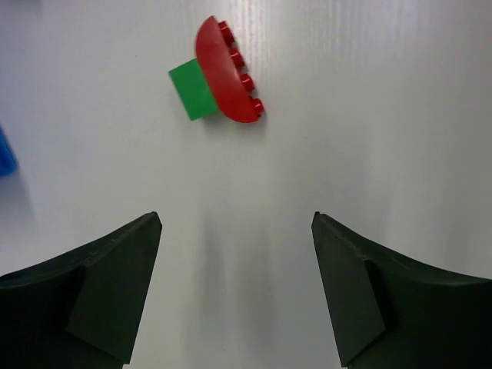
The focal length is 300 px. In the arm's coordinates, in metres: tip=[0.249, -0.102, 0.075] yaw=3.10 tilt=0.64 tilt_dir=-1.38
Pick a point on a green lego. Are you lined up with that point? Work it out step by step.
Green lego: pixel (188, 78)
Spot straight below the gripper: (256, 185)
Error right in the image ≈ -0.036 m
Error up in the image ≈ 0.072 m
Image right, in the arm's axes = (cos(yaw), sin(yaw)) = (cos(3.10), sin(3.10)) = (-0.999, 0.042)
Image up, in the arm's axes = (-sin(yaw), cos(yaw)) = (-0.042, -0.999)
Move = error right × image right + error up × image up = -0.036 × (-0.999, 0.042) + 0.072 × (-0.042, -0.999) = (0.033, -0.073) m
Goal = tip + move = (0.249, -0.102) + (0.033, -0.073) = (0.282, -0.175) m
Distance to move = √(0.033² + (-0.073)²) = 0.080 m
Lined up (within 0.02 m)? 0.080 ≥ 0.02, so no
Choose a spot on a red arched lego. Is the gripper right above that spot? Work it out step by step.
Red arched lego: pixel (219, 61)
Spot straight below the gripper: (256, 185)
Error right in the image ≈ -0.017 m
Error up in the image ≈ 0.080 m
Image right, in the arm's axes = (cos(yaw), sin(yaw)) = (cos(3.10), sin(3.10)) = (-0.999, 0.042)
Image up, in the arm's axes = (-sin(yaw), cos(yaw)) = (-0.042, -0.999)
Move = error right × image right + error up × image up = -0.017 × (-0.999, 0.042) + 0.080 × (-0.042, -0.999) = (0.014, -0.081) m
Goal = tip + move = (0.249, -0.102) + (0.014, -0.081) = (0.263, -0.183) m
Distance to move = √(0.014² + (-0.081)²) = 0.082 m
Lined up (within 0.02 m)? 0.082 ≥ 0.02, so no
